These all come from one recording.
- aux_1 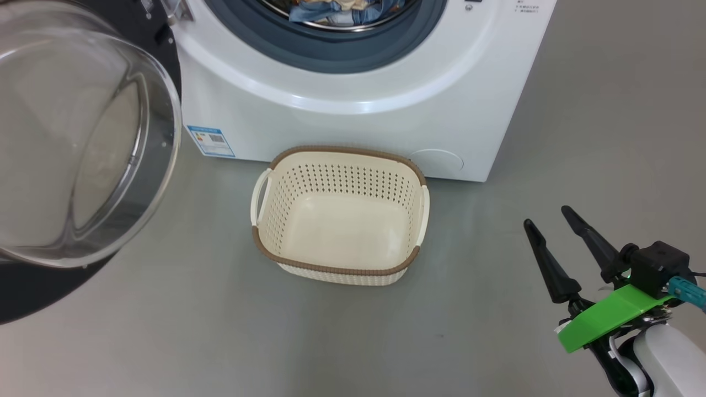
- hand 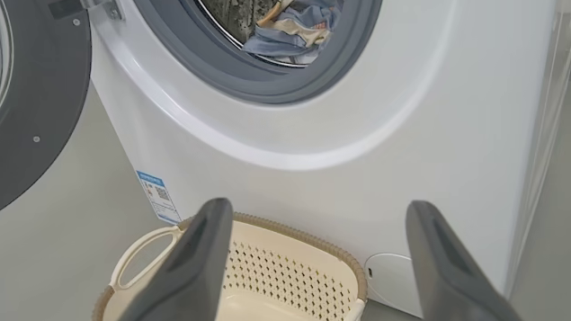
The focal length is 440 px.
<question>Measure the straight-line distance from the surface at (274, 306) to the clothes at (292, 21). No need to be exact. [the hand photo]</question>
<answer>366 millimeters</answer>
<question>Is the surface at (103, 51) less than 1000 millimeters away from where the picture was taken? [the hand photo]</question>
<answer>Yep</answer>
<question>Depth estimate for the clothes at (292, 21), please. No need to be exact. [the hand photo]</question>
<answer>522 millimeters</answer>
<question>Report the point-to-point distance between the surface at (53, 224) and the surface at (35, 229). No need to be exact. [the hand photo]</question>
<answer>33 millimeters</answer>
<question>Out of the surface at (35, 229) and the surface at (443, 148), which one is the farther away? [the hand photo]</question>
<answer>The surface at (35, 229)</answer>
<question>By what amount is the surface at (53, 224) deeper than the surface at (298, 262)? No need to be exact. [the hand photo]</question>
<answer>308 millimeters</answer>
